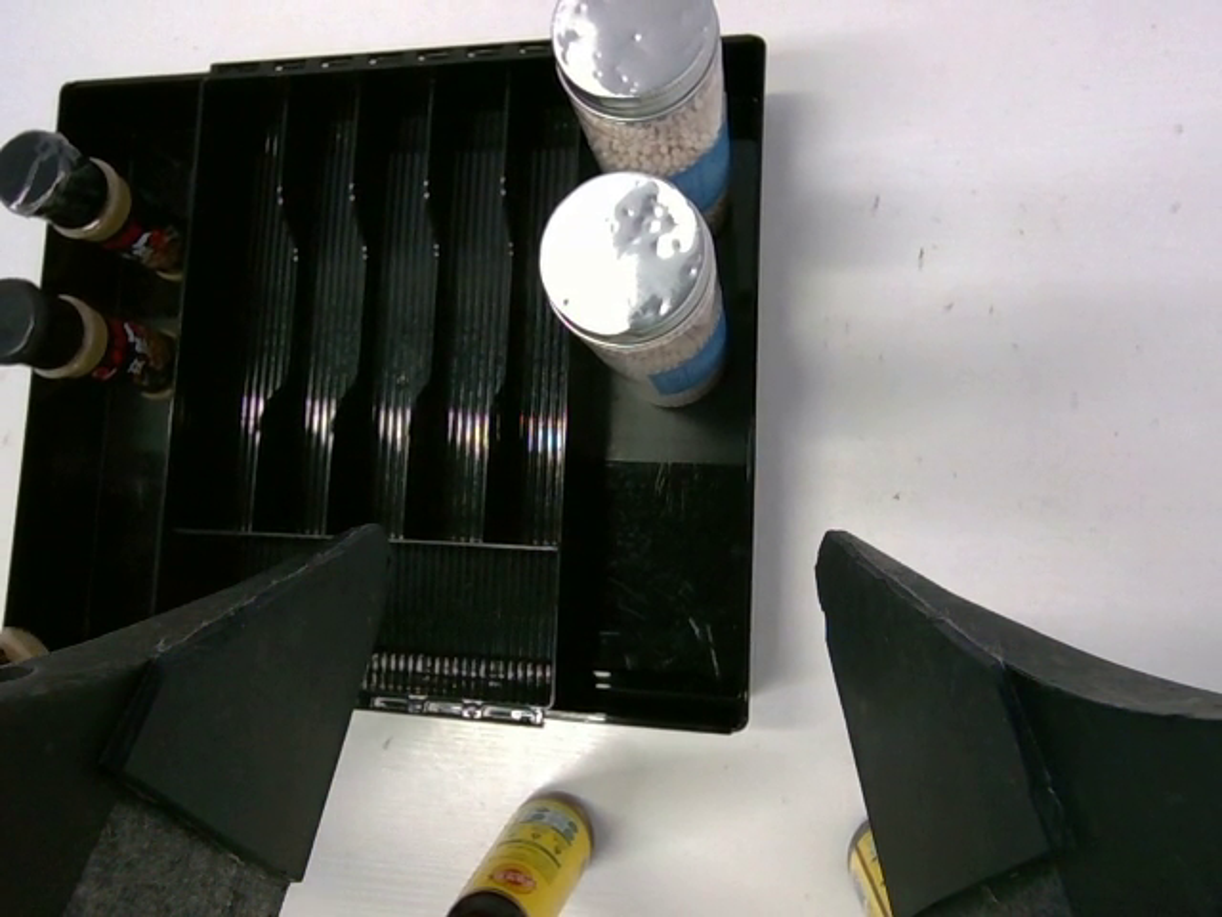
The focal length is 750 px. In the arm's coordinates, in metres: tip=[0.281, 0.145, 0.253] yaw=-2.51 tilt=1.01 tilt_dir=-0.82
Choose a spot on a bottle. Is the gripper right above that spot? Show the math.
Bottle: at (58, 186)
Spot straight below the gripper: (712, 548)
Gap right in the image ≈ -0.283 m
Gap up in the image ≈ 0.162 m
Image right, in the arm's axes = (cos(yaw), sin(yaw)) = (cos(-2.51), sin(-2.51)) = (-0.807, -0.590)
Image up, in the arm's axes = (-sin(yaw), cos(yaw)) = (0.590, -0.807)
Move = gap right × image right + gap up × image up = -0.283 × (-0.807, -0.590) + 0.162 × (0.590, -0.807) = (0.324, 0.036) m
Goal = tip + move = (0.281, 0.145) + (0.324, 0.036) = (0.605, 0.181) m
Length of the move = √(0.324² + 0.036²) = 0.326 m
Lined up (within 0.02 m)? 0.326 ≥ 0.02, so no
